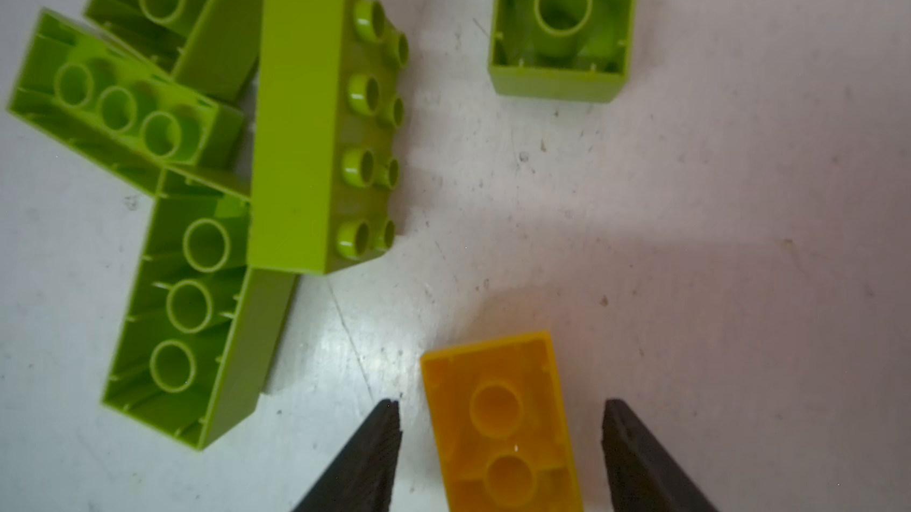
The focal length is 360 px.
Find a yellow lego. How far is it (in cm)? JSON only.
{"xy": [492, 384], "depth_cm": 8.7}
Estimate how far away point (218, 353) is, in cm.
10.0
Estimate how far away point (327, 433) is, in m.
0.113
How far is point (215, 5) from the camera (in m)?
0.091
